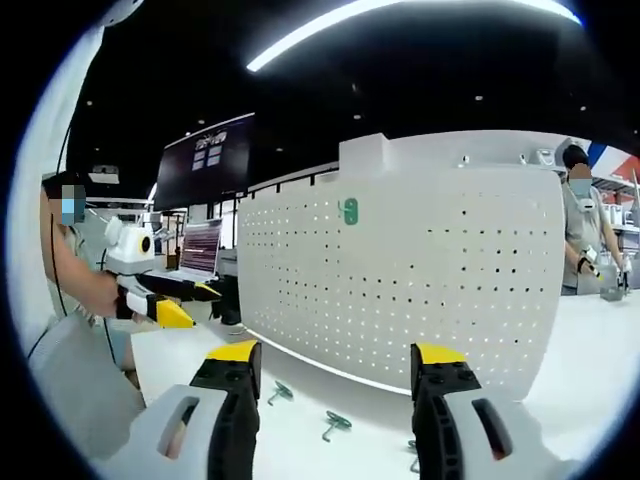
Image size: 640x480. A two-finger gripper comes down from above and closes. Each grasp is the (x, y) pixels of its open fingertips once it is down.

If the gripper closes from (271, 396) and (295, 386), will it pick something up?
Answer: Yes

